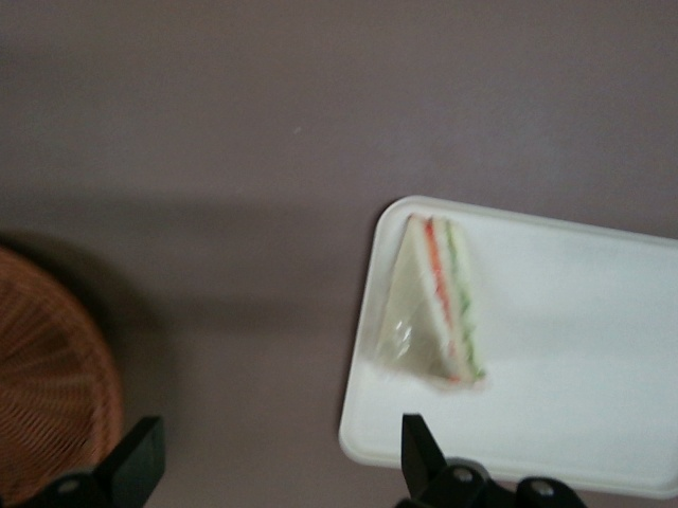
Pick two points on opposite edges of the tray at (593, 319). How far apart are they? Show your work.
Physical size: about 27.0 cm
Edges: (506, 480), (537, 217)
Size in pixels = sqrt((537 - 506)^2 + (480 - 217)^2) = 265 px
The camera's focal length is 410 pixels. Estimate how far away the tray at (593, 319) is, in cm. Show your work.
Distance from the camera = focal length * physical size / size in pixels = 410 * 27.0 / 265 = 41.8 cm
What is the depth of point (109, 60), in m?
0.351
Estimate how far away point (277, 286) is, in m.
0.384
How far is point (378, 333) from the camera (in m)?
0.392
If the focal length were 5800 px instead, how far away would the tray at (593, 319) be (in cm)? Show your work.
Distance from the camera = focal length * physical size / size in pixels = 5800 * 27.0 / 265 = 590.9 cm
